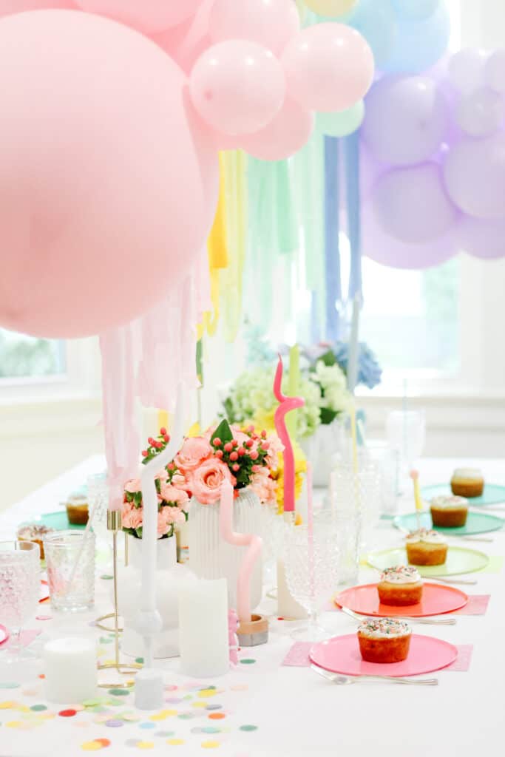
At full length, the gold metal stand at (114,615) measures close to 26cm.
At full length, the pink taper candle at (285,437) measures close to 26cm.
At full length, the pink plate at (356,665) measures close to 21cm.
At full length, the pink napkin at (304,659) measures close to 27cm.
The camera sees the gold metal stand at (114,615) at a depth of 253cm.
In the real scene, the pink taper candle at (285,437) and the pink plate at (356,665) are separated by 53cm, point to point.
